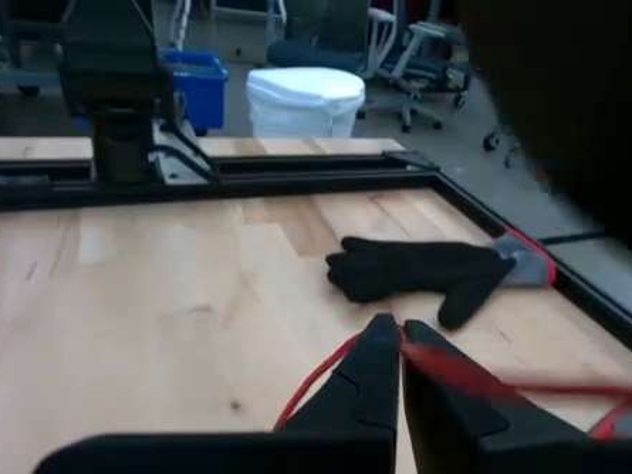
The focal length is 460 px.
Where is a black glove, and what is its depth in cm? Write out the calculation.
Position in the image: (429, 273)
Endpoints: (326, 260), (492, 293)
Apparent span = √((492 − 326)² + (293 − 260)²) = 169 px
Actual span ≈ 15.0 cm
Distance = focal length × actual span ÷ apparent span = 460 × 15.0 ÷ 169 = 40.8 cm
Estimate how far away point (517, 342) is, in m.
0.371
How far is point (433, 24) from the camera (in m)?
3.219
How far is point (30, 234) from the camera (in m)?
0.386
